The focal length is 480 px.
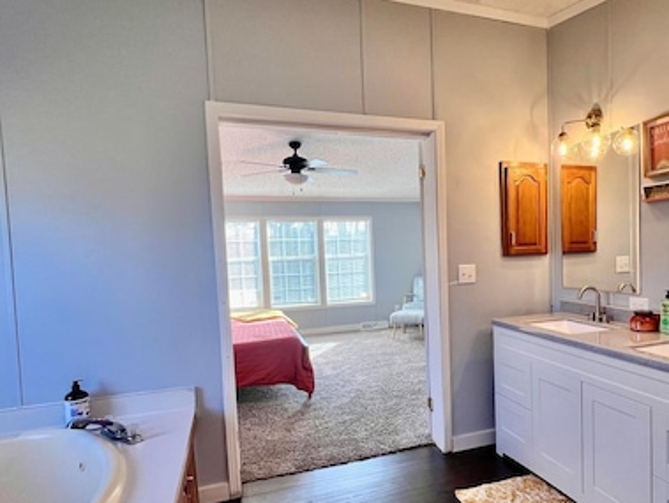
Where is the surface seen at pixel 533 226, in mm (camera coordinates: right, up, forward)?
(1356, 165, 3046)

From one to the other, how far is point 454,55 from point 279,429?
9.50ft

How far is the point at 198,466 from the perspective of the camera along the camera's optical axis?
2624 millimetres

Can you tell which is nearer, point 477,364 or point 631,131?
point 631,131

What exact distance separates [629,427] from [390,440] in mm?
1734

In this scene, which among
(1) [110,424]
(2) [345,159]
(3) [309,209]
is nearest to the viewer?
(1) [110,424]

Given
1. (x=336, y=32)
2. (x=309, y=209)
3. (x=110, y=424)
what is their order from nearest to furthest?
(x=110, y=424) < (x=336, y=32) < (x=309, y=209)

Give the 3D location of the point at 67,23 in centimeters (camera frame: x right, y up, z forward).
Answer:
(-118, 103, 246)

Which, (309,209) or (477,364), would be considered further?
(309,209)

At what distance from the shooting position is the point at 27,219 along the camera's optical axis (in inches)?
95.0

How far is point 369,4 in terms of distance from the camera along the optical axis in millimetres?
2778

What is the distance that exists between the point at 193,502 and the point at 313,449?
3.49 feet

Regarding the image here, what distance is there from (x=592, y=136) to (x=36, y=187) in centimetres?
289

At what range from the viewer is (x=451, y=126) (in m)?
2.93

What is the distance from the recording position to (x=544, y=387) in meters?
2.36

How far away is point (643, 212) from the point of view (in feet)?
7.95

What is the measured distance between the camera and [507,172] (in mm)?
2997

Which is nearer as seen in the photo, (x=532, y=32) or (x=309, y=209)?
(x=532, y=32)

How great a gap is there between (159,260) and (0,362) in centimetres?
78

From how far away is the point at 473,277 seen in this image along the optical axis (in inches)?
118

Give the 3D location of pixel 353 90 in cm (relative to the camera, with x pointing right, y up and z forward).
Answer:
(13, 91, 277)

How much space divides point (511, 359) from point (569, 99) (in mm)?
1709

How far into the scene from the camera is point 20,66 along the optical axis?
7.90 ft
